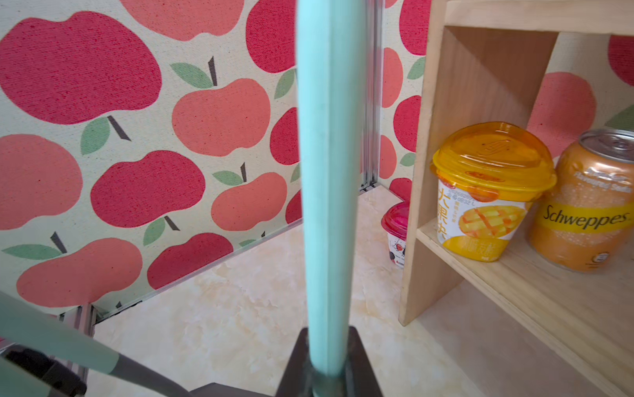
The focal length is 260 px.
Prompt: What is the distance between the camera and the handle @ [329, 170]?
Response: 51 millimeters

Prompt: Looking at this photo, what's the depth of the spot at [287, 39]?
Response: 519 millimeters

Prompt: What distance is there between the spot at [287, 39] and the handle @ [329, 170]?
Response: 554 millimeters

